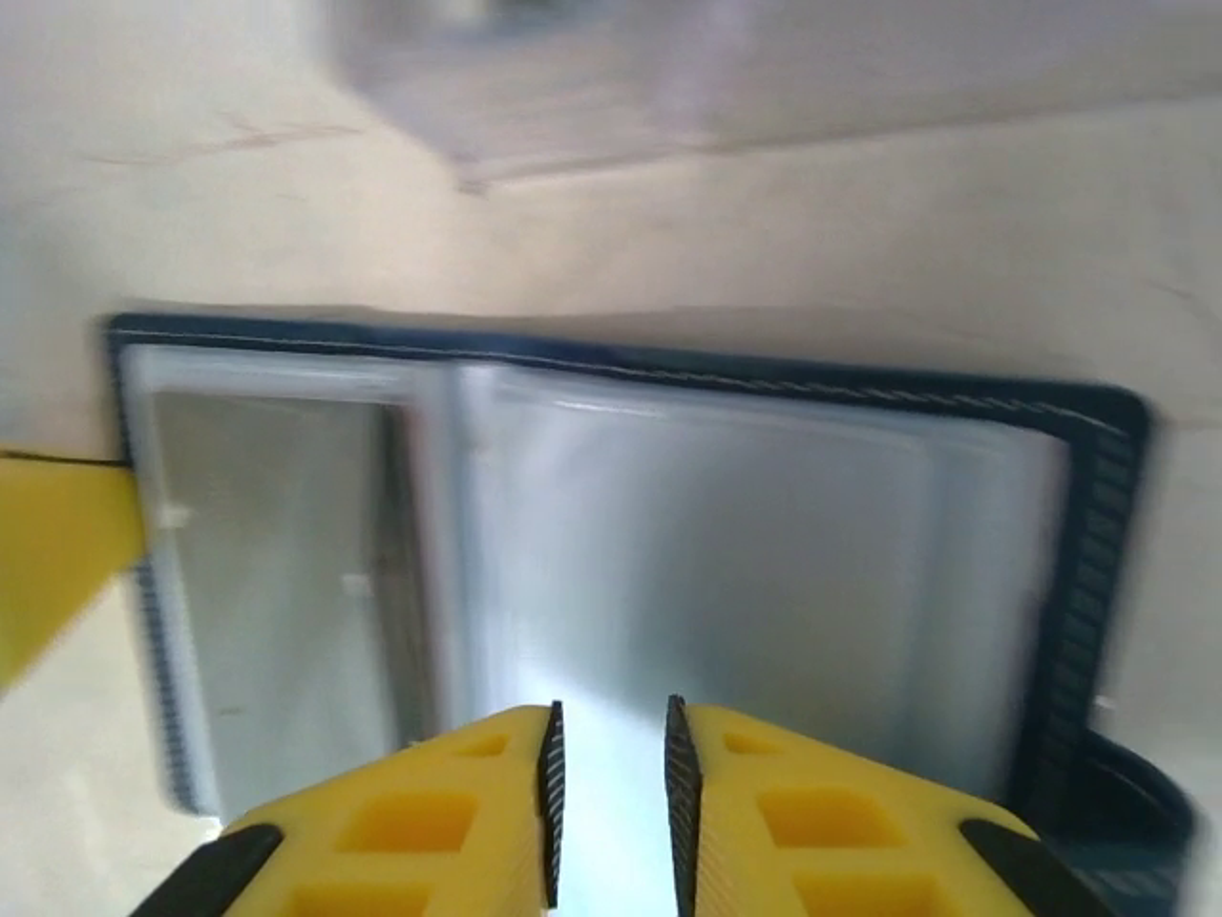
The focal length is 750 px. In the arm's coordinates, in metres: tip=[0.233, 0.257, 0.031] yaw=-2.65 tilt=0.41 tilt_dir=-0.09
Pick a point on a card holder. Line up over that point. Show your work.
Card holder: pixel (625, 501)
Where the gripper would land: (661, 663)
Gap right in the image ≈ -0.005 m
Gap up in the image ≈ 0.024 m
Image right, in the arm's axes = (cos(yaw), sin(yaw)) = (cos(-2.65), sin(-2.65)) = (-0.882, -0.472)
Image up, in the arm's axes = (-sin(yaw), cos(yaw)) = (0.472, -0.882)
Move = gap right · image right + gap up · image up = -0.005 · (-0.882, -0.472) + 0.024 · (0.472, -0.882) = (0.016, -0.019) m
Target = tip + move = (0.233, 0.257) + (0.016, -0.019) = (0.249, 0.238) m
Length of the move = √(0.016² + (-0.019)²) = 0.025 m
Lined up before the move (within 0.02 m)? 0.025 ≥ 0.02, so no
